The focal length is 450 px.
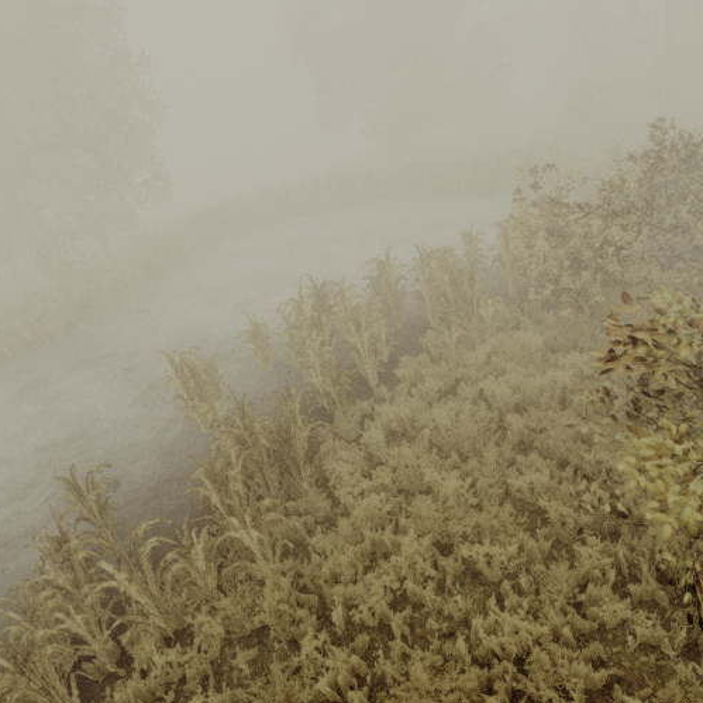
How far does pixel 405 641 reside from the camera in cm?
528

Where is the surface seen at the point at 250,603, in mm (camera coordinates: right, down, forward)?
(-1200, 2918, 5358)

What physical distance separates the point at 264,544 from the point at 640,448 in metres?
4.29

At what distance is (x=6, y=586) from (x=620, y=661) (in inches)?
331

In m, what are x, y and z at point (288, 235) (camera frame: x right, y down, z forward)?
(-3.44, -6.22, 23.59)

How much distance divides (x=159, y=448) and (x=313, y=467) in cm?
410

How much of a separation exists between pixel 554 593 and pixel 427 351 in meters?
6.00

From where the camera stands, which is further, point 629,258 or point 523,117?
point 523,117

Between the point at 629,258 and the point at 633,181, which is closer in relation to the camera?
the point at 633,181

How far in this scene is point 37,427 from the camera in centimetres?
1121

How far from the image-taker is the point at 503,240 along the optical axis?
1169 centimetres

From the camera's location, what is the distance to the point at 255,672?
5258 millimetres

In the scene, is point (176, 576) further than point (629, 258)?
No

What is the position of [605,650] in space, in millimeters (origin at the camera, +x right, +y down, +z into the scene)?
(2515, 2972, 4904)

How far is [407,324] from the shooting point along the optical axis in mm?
11888

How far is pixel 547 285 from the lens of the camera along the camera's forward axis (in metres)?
9.40

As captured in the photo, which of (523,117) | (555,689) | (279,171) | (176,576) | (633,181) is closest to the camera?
(555,689)

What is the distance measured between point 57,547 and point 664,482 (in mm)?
6848

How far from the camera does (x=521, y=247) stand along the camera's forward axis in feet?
30.5

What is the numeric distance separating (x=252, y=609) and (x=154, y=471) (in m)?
4.03

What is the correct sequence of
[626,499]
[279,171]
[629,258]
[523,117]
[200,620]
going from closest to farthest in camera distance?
1. [200,620]
2. [626,499]
3. [629,258]
4. [523,117]
5. [279,171]

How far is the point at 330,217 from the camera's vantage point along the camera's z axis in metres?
25.2

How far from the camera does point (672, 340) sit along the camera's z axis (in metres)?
4.08
